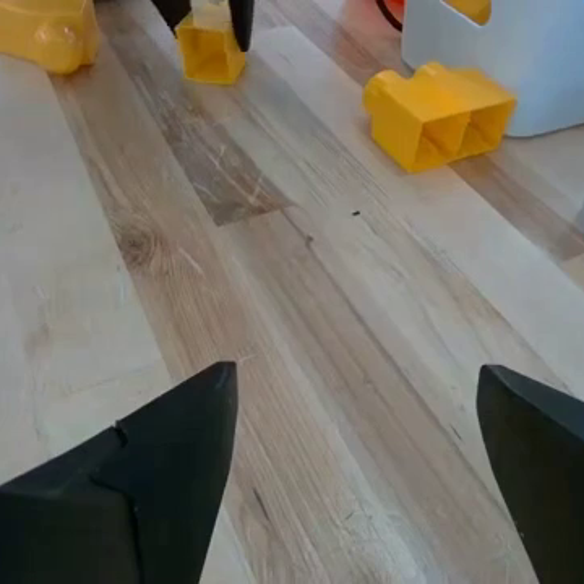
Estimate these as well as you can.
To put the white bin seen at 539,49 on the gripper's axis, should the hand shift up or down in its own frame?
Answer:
up
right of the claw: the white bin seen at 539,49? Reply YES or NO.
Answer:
YES
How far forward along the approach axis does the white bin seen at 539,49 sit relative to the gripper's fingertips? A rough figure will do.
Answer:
20 cm
